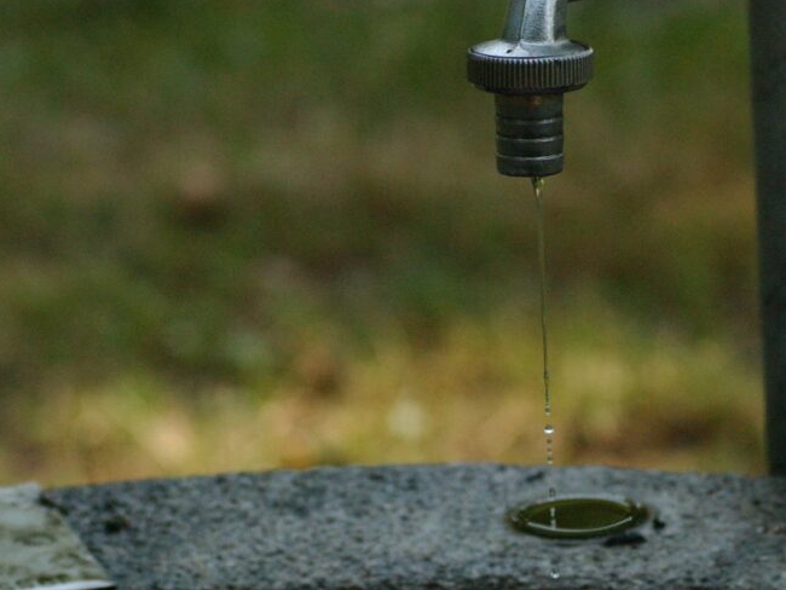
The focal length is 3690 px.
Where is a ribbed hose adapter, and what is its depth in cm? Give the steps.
Position in the image: (531, 100)
Endpoints: (525, 45), (532, 178)
Size in the image = sqrt((532 - 525)**2 + (178 - 45)**2) = 133 px
Physical size ~ 4.8 cm
Distance from the camera = focal length * physical size / size in the image = 3690 * 4.8 / 133 = 133.2 cm
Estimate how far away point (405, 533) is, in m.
1.58
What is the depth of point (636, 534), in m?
1.57
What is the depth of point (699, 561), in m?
1.54
